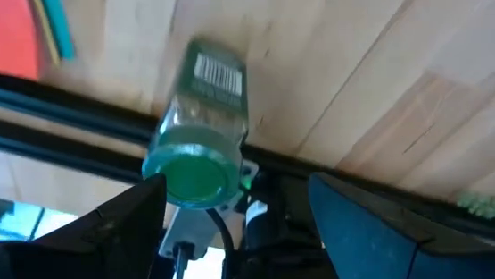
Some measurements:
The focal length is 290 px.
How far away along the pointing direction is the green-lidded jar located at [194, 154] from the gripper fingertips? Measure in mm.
16 mm
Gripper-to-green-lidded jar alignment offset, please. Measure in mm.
17 mm left, then 6 mm up
